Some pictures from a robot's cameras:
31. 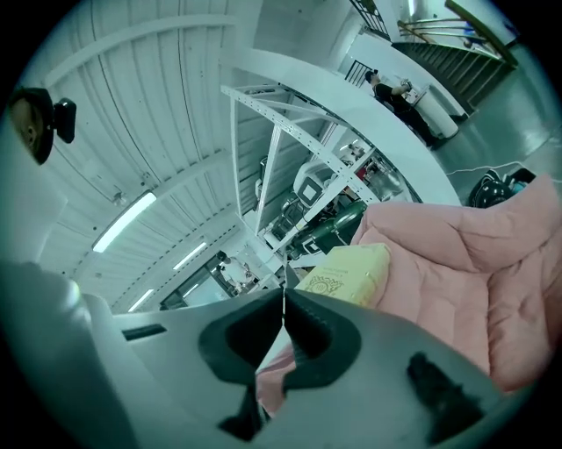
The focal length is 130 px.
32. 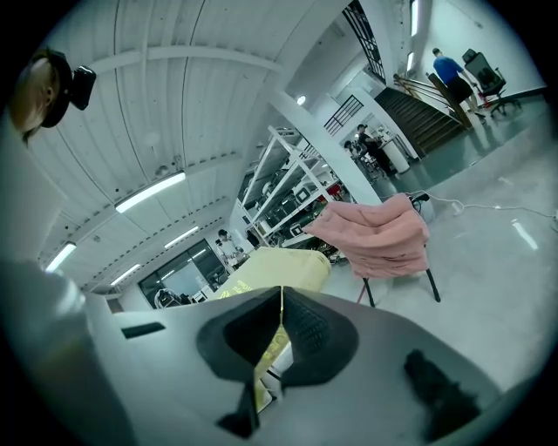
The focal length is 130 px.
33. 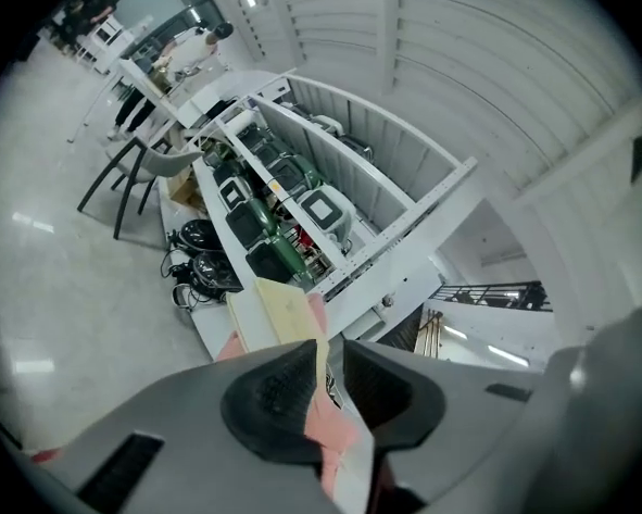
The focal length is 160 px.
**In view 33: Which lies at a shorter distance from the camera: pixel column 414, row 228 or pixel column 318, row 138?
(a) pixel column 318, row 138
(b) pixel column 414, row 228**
a

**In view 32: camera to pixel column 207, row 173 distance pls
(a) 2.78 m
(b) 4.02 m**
a

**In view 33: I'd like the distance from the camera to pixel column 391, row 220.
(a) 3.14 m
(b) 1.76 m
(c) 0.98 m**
c

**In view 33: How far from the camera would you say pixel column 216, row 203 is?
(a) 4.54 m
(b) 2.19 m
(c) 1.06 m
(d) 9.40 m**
c

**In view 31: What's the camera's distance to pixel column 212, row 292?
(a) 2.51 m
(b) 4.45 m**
b

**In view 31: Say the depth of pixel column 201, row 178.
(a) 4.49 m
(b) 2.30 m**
b

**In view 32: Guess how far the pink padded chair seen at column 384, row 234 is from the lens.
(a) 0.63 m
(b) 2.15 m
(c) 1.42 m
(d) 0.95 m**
a

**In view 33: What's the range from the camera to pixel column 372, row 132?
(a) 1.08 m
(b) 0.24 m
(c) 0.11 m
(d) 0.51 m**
a

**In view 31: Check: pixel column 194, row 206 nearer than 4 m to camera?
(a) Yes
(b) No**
a

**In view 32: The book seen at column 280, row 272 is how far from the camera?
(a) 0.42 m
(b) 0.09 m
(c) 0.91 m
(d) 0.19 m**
d

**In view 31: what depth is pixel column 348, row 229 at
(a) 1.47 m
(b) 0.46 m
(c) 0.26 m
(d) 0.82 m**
d

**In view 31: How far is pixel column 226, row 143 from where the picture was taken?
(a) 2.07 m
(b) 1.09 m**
a

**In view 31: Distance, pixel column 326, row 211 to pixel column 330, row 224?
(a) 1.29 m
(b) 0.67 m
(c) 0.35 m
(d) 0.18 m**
b

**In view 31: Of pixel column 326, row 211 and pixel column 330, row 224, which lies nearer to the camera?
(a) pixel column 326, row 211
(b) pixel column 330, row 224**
b

